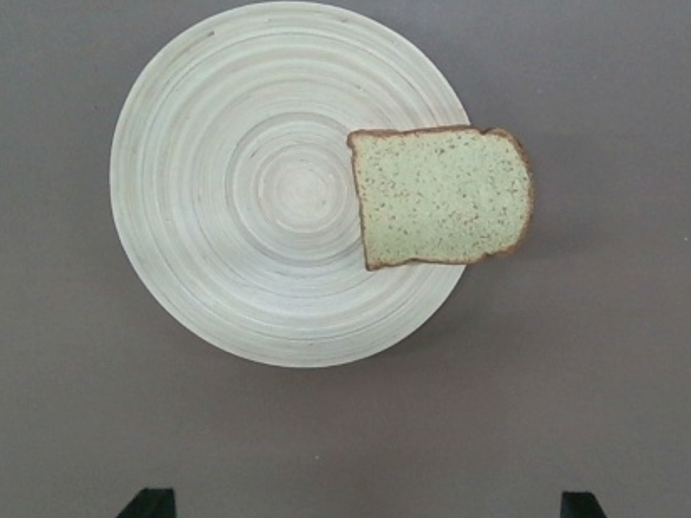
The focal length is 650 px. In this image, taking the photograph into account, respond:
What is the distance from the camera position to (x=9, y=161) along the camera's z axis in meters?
0.575

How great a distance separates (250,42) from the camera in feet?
1.662

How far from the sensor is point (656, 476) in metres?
0.609

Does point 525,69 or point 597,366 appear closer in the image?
point 525,69

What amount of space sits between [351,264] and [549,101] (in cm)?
21.6

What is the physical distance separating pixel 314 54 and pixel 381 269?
182 millimetres

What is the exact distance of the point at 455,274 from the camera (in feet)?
1.747

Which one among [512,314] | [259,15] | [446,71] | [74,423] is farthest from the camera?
[74,423]

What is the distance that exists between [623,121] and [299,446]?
41.7 cm

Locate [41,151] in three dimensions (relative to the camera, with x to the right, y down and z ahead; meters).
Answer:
(-0.253, -0.090, 0.571)

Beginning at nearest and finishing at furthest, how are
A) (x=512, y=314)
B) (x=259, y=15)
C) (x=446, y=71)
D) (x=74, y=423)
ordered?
(x=259, y=15), (x=446, y=71), (x=512, y=314), (x=74, y=423)

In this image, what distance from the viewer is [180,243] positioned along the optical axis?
0.558 m

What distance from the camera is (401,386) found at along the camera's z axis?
60.4cm

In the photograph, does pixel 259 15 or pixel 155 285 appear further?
pixel 155 285

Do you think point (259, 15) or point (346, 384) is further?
point (346, 384)

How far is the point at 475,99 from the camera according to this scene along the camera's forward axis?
534 millimetres

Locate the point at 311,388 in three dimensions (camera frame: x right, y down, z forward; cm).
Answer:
(-3.1, 12.0, 61.0)

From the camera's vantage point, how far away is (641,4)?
0.504 m

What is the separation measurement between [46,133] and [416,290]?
1.103ft

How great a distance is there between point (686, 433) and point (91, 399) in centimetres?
56.6

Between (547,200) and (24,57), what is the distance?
44.8 cm

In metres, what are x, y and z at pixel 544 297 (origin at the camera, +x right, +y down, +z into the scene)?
(0.180, 0.035, 0.572)

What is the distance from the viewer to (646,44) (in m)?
0.512
